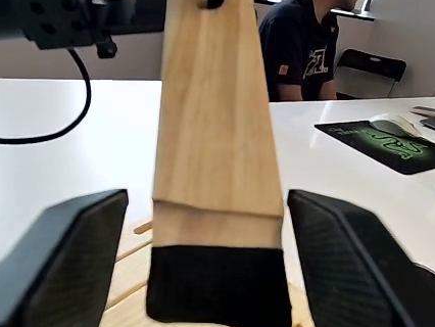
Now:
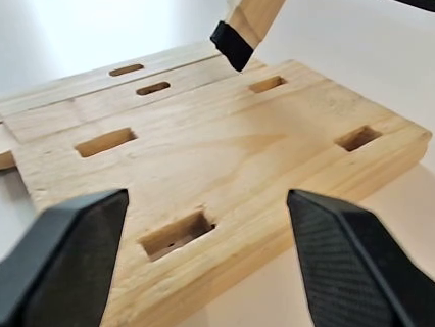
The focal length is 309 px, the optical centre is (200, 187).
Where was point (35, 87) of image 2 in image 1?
hidden
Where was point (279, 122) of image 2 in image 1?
hidden
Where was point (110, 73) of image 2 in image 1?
hidden
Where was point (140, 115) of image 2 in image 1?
[138, 258]
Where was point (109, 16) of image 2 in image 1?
[135, 146]
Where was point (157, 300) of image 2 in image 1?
out of view
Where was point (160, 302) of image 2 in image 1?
out of view
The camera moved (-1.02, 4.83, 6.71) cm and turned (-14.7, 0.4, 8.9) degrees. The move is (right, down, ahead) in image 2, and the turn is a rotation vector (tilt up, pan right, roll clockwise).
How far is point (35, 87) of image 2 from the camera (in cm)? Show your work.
In image 1: hidden, so can't triangulate
Depth by eye ~ 23.7 cm
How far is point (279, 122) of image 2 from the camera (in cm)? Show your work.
In image 1: hidden, so can't triangulate
Depth by eye ~ 21.0 cm
